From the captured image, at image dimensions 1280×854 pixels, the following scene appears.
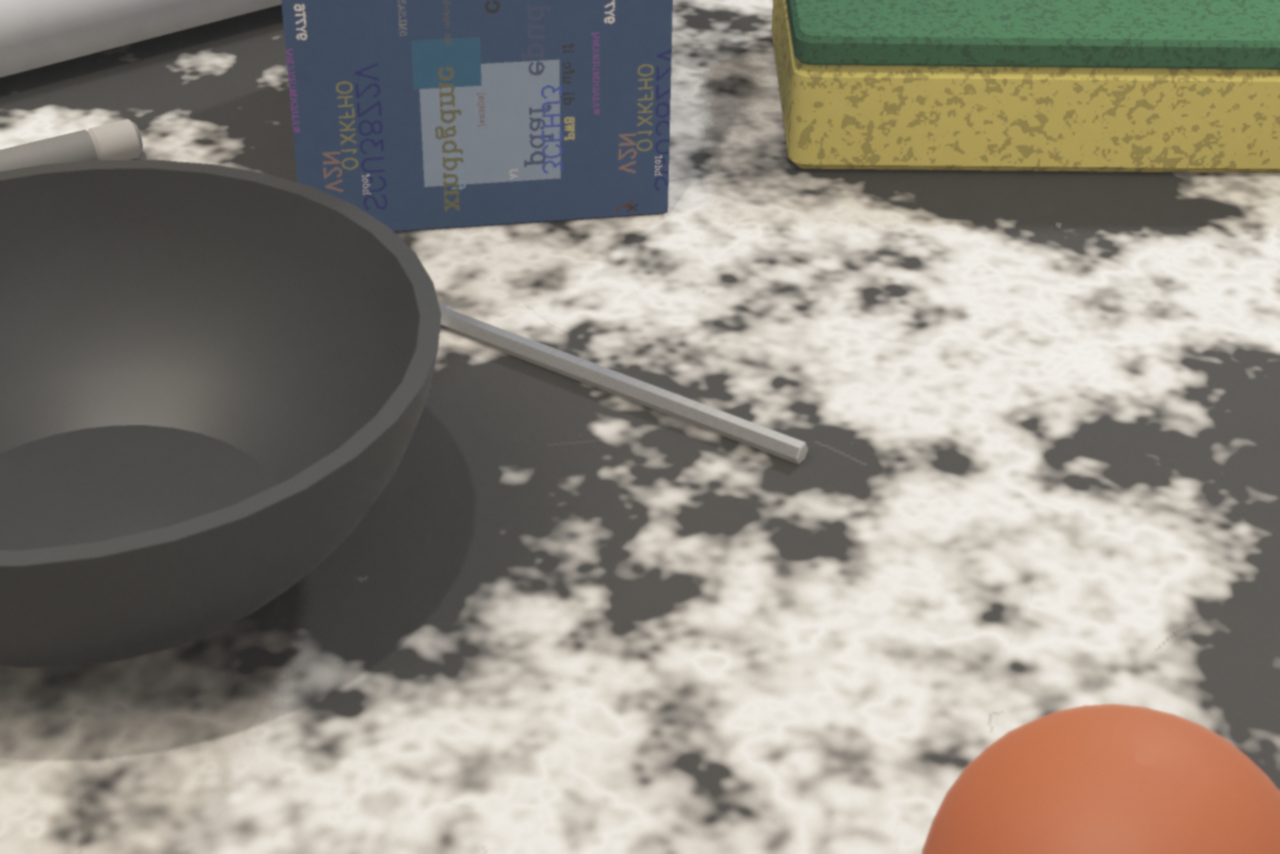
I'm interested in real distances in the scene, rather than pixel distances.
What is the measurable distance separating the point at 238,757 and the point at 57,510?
0.193ft

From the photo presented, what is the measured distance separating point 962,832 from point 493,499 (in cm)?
12.1

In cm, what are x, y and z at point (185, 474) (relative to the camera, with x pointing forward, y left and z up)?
(32.2, 6.9, -0.7)

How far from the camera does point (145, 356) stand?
0.34 metres

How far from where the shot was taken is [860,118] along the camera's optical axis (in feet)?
1.33

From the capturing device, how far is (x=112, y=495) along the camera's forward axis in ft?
1.04

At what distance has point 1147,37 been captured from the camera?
0.40 m

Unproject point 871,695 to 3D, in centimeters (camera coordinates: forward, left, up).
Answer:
(28.9, -3.2, -3.7)

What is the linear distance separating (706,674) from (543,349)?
8.2cm

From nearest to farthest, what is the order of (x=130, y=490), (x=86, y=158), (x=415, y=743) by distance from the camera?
(x=415, y=743), (x=130, y=490), (x=86, y=158)

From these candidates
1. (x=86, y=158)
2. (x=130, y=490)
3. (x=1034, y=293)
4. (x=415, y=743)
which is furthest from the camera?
(x=86, y=158)

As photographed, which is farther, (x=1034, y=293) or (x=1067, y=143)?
(x=1067, y=143)

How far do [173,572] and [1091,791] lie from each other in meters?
0.11

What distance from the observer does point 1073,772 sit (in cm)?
21.8

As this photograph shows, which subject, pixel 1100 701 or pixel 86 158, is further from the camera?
pixel 86 158

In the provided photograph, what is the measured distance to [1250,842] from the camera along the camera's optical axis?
0.701 ft

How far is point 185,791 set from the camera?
10.70 inches

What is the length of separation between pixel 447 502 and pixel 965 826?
124 millimetres

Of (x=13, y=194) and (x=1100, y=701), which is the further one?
(x=13, y=194)

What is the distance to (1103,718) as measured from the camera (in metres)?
0.23

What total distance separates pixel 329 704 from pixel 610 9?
0.15 m

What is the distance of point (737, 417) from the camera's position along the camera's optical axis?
338 millimetres

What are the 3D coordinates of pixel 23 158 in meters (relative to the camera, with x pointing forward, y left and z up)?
(0.400, 0.117, 0.051)
